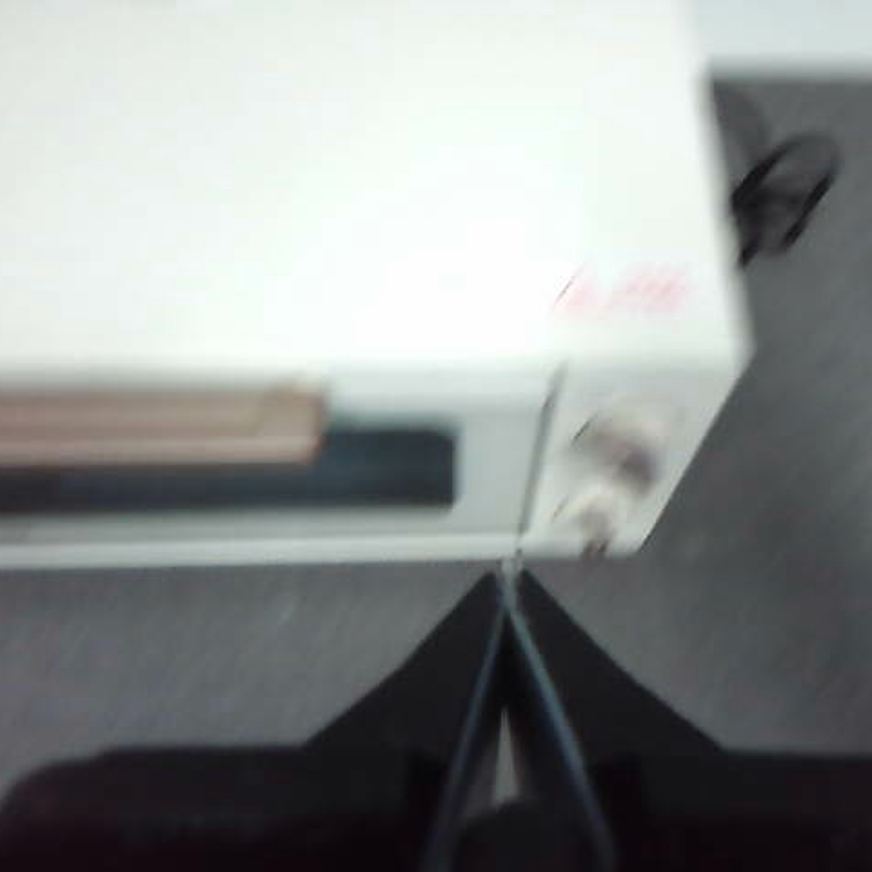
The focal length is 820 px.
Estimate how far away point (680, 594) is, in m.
0.449
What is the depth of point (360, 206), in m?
0.296
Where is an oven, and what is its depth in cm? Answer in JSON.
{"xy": [313, 202], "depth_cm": 29.5}
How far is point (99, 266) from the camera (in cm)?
27.7
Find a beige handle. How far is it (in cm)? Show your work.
Position in the image: (117, 424)
Edge pixels: (119, 387), (119, 465)
Size in pixels = 465 - 387 = 78 px
Actual size ≈ 2.6 cm
Depth = focal length · actual size / size in pixels = 820 · 2.6 / 78 = 27.3 cm
